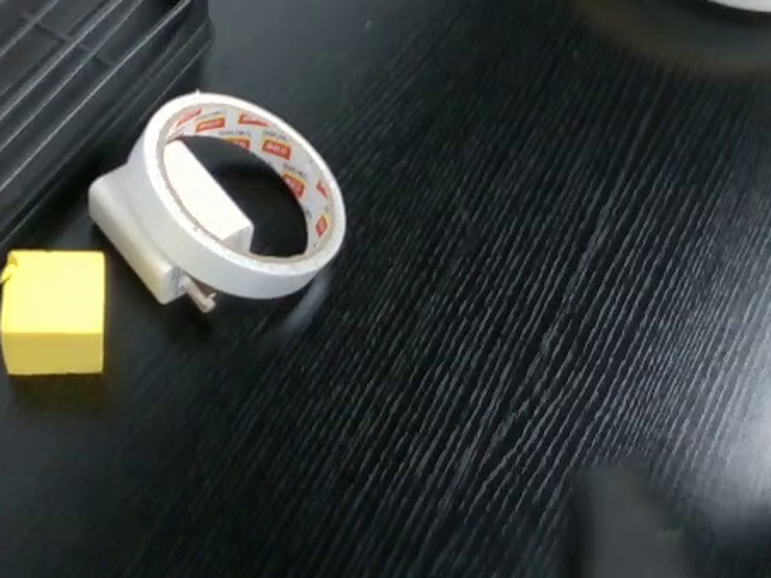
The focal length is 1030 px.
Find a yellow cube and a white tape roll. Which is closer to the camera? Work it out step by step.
Yellow cube: pixel (53, 309), depth: about 38.7 cm
White tape roll: pixel (316, 212), depth: about 45.8 cm
Depths: 38.7 < 45.8
Closer to the camera: yellow cube
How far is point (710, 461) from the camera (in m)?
0.445
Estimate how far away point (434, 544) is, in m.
0.400
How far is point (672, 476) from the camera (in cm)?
43.7
